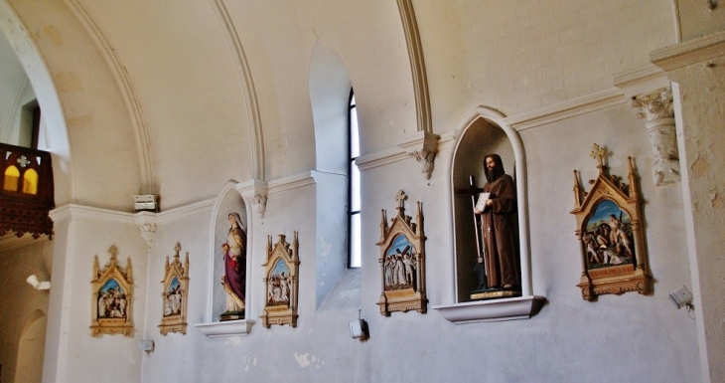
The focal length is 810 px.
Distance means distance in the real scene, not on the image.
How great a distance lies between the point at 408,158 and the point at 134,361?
5.91 metres

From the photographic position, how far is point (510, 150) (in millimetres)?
8664

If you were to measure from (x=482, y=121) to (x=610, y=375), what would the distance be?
2953 millimetres

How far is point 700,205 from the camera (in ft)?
19.2

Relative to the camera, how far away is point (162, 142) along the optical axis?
41.8ft

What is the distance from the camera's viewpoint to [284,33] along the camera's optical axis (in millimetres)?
10469

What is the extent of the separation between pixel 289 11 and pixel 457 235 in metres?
3.78

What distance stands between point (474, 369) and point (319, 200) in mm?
3261

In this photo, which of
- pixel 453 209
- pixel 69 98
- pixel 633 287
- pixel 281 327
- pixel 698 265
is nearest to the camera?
pixel 698 265

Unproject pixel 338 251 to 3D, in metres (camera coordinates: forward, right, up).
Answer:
(10.41, -0.31, -0.77)

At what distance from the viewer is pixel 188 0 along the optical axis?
440 inches

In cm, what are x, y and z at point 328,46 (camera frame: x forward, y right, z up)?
(1018, -43, 183)

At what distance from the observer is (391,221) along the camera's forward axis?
921 centimetres

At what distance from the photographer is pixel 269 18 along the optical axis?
10.5 m

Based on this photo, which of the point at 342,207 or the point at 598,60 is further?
the point at 342,207

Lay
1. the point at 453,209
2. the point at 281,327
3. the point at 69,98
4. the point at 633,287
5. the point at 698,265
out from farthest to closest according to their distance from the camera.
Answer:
the point at 69,98
the point at 281,327
the point at 453,209
the point at 633,287
the point at 698,265

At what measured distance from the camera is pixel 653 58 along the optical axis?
20.3ft

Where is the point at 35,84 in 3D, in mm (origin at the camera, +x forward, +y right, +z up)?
(12625, -5126, 1680)

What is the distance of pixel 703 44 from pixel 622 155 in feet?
5.31

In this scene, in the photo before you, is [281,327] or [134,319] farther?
[134,319]

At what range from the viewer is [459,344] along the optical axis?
8242 millimetres

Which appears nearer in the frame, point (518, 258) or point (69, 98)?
point (518, 258)

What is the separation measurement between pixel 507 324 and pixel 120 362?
22.3 feet
